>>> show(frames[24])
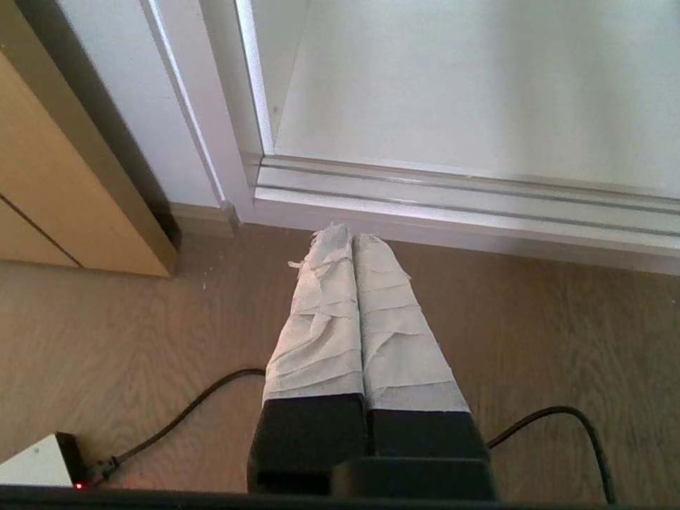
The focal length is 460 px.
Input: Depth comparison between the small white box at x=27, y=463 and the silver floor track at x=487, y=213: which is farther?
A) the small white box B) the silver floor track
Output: B
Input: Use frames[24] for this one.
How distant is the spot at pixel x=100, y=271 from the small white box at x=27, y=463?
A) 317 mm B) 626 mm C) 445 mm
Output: A
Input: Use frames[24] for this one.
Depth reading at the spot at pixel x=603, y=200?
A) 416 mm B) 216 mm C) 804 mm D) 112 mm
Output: C
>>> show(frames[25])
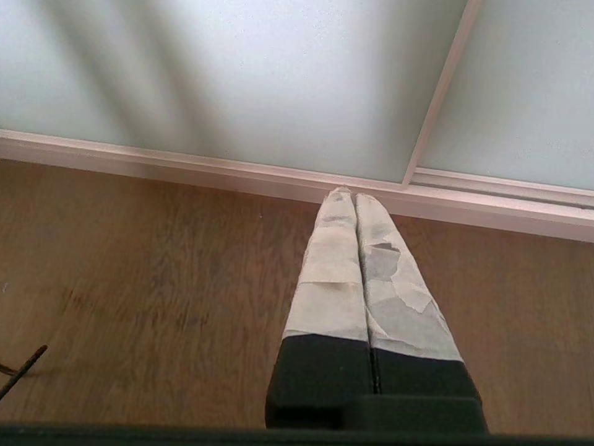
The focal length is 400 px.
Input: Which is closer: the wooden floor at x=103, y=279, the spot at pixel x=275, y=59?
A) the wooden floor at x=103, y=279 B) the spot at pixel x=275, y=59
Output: B
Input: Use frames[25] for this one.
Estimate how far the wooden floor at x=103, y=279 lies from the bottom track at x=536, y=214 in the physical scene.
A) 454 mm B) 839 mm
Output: B
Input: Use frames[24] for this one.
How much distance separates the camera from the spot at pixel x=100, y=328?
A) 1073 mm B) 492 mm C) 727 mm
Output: C
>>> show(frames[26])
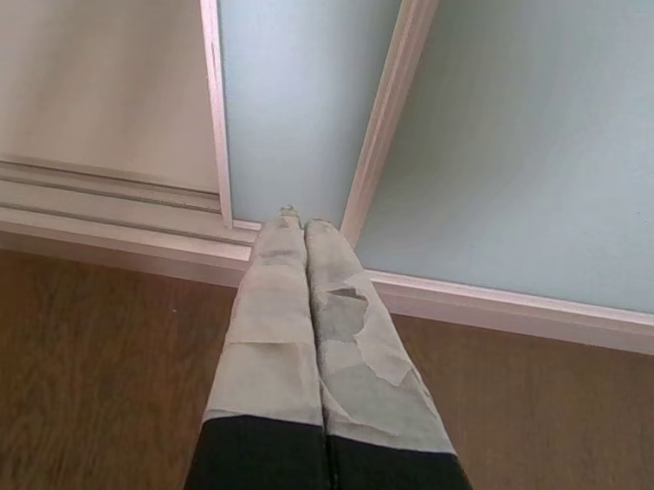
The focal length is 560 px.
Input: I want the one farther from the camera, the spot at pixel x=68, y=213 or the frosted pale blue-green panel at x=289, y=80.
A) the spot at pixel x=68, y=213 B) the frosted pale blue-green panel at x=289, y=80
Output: A
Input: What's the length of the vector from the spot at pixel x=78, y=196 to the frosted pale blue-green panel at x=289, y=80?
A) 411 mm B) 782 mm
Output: A
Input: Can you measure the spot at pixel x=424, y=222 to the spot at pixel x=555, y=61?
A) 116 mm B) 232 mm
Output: B
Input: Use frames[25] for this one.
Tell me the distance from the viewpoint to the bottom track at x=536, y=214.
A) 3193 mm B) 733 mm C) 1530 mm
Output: B
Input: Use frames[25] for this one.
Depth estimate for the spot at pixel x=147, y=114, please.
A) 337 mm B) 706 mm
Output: B
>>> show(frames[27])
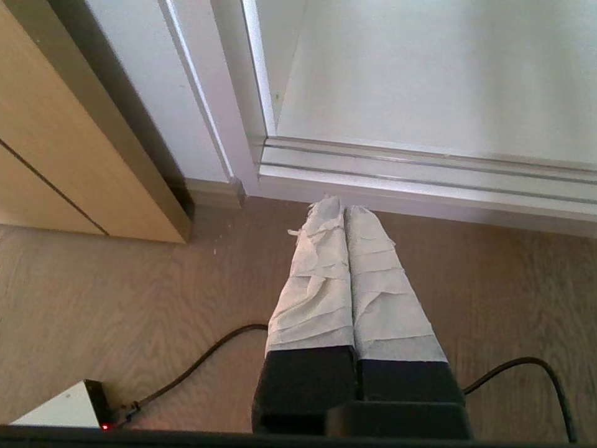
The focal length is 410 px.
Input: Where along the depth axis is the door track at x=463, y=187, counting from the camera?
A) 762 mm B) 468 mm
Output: A
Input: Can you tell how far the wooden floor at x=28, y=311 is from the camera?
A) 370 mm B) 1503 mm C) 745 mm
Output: C
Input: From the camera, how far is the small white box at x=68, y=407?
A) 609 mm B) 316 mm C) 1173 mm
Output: A
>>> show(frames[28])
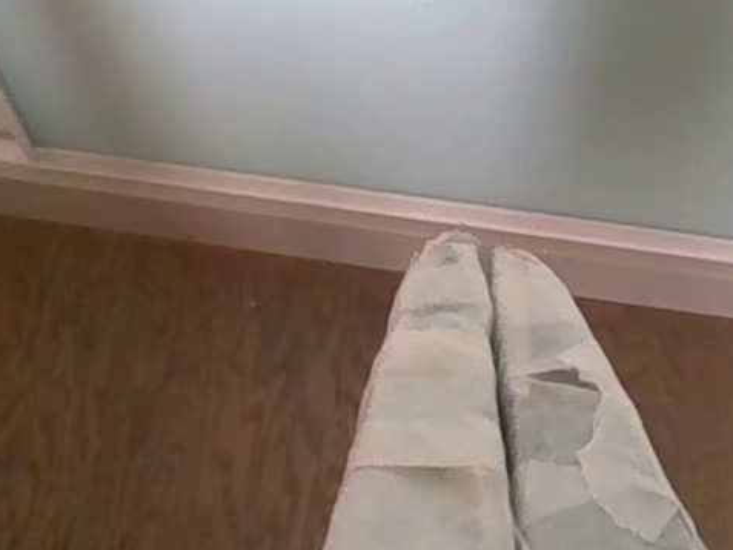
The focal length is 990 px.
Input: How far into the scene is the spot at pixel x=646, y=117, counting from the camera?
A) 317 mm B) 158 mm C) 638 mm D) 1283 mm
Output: C
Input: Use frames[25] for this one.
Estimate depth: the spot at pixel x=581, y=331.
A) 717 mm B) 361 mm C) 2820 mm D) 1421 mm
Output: A
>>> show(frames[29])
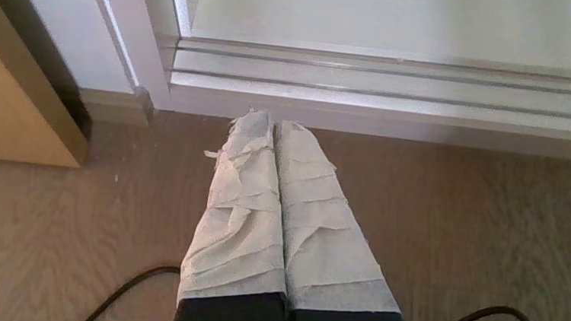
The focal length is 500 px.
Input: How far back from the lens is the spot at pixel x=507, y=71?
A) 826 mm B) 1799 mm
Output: A
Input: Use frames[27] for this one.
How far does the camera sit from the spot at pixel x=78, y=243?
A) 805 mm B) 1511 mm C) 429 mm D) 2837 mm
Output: A
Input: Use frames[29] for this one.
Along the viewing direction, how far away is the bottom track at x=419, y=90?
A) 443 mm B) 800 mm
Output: B
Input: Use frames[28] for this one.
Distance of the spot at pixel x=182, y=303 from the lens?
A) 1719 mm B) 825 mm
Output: B
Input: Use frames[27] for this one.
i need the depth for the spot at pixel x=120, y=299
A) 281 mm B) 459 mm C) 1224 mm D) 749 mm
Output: D
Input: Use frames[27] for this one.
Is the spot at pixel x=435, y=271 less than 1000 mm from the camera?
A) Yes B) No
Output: A
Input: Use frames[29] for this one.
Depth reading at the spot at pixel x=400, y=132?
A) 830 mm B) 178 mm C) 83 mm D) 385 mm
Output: A
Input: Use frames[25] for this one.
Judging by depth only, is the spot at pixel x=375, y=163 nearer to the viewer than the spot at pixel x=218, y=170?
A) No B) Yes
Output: B
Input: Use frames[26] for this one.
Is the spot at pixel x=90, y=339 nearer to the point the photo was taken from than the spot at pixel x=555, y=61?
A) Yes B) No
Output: B
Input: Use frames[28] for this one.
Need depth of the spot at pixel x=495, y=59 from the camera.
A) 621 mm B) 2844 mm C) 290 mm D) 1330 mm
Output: A
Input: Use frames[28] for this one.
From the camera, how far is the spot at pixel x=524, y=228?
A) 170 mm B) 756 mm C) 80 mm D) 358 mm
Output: B
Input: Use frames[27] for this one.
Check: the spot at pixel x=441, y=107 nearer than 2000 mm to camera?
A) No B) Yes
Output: B
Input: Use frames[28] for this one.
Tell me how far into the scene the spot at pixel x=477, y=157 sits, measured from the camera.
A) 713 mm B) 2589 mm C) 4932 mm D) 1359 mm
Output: A
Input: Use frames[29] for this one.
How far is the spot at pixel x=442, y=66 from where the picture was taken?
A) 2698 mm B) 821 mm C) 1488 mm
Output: B
